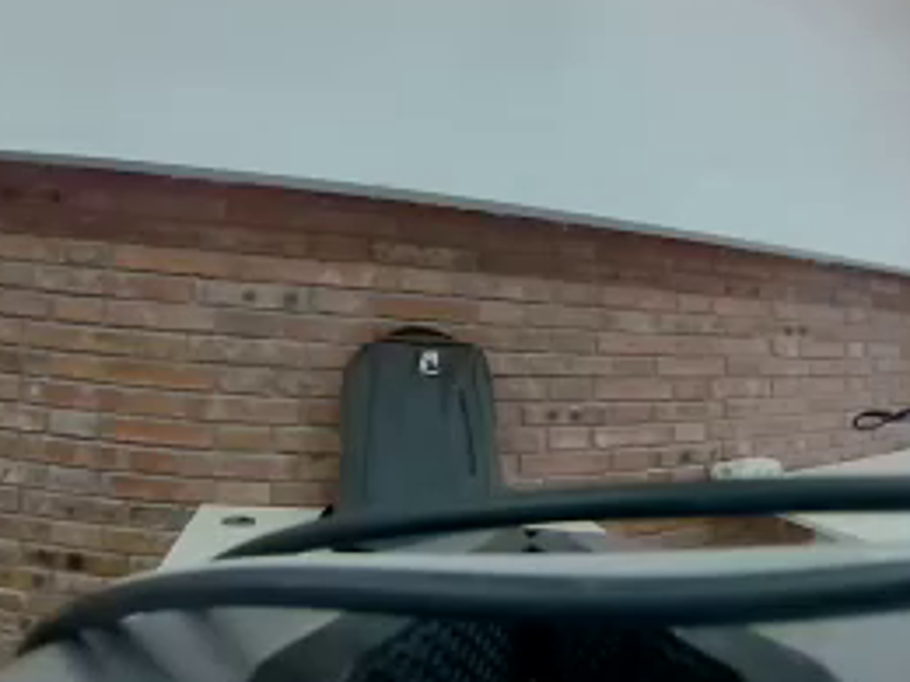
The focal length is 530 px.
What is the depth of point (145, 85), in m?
0.842
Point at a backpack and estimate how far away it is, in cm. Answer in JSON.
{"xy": [421, 424], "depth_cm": 92.7}
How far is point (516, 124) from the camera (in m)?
1.071
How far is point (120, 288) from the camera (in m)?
0.939
